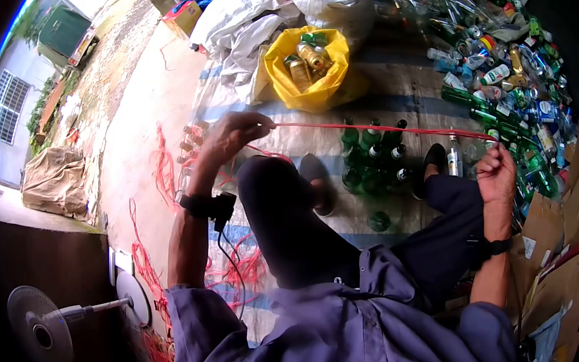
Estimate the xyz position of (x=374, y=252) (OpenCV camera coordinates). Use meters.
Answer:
(0.187, 0.161, 0.448)

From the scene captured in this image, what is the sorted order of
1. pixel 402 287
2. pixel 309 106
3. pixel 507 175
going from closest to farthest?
pixel 507 175
pixel 402 287
pixel 309 106

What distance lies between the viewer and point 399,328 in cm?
23.2

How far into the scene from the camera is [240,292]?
0.86 meters

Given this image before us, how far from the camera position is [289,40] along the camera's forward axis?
2.642ft

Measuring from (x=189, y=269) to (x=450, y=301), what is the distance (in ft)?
2.69

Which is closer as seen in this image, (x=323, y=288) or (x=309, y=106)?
(x=323, y=288)

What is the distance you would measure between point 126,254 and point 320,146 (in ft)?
4.63

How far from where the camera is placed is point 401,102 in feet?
2.80

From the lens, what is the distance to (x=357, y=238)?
0.81 m

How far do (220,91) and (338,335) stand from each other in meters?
1.23

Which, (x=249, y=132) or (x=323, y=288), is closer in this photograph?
(x=249, y=132)

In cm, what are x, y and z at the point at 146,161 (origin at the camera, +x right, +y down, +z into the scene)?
(-93.6, -12.2, 120.3)

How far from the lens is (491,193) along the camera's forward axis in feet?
0.88

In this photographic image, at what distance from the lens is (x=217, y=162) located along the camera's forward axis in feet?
1.14

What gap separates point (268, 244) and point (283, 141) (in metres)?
0.58

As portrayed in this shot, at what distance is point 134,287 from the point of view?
104.0 cm

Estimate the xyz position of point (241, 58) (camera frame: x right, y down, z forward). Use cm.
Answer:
(-24.2, -57.9, 91.4)

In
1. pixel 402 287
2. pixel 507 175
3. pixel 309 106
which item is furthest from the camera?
pixel 309 106

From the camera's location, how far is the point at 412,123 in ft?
2.71

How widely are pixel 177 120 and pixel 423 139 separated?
4.349 feet

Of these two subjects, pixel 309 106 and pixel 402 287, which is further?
pixel 309 106

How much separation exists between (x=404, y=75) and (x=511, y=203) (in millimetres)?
853
